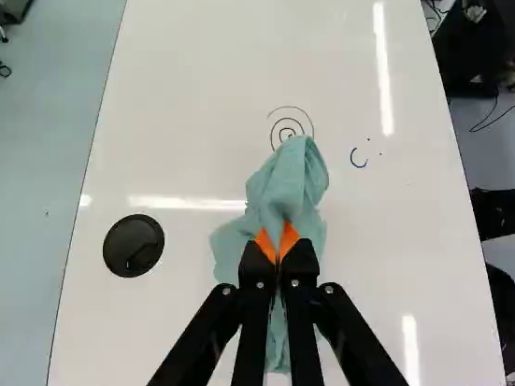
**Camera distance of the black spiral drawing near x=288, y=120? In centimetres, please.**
37.2 centimetres.

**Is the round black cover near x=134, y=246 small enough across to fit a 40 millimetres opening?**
No.

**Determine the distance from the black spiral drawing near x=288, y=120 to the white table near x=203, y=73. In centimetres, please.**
17.6 centimetres.

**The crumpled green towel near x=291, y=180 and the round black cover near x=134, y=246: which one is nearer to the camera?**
The crumpled green towel.

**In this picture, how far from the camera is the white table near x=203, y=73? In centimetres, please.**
39.3 centimetres.

